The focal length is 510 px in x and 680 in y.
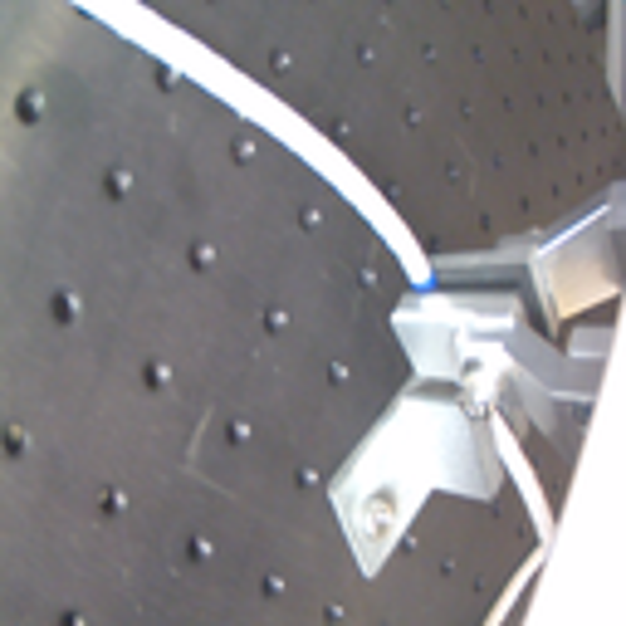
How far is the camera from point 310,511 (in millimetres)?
146

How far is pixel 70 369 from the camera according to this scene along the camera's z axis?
0.351 ft

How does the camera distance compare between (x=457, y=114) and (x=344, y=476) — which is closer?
(x=344, y=476)

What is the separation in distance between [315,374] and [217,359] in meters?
0.03

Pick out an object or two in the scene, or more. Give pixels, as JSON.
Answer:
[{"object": "cable", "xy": [271, 129]}]

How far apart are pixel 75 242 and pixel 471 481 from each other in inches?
5.03

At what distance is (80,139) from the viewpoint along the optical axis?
10.9cm

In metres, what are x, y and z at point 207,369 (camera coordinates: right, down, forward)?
(-0.025, 0.011, 0.128)

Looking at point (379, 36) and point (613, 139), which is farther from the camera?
point (613, 139)

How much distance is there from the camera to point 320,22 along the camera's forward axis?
15.2 centimetres

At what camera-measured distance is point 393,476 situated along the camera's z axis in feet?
0.53

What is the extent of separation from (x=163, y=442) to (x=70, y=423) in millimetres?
23

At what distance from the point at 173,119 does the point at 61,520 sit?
0.254ft

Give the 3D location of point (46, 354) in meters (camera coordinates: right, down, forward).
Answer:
(-0.058, 0.007, 0.104)

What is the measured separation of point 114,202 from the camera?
0.373 feet

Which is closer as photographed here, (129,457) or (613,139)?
(129,457)

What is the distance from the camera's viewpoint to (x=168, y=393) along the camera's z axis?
121 mm

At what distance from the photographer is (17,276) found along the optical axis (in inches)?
3.94
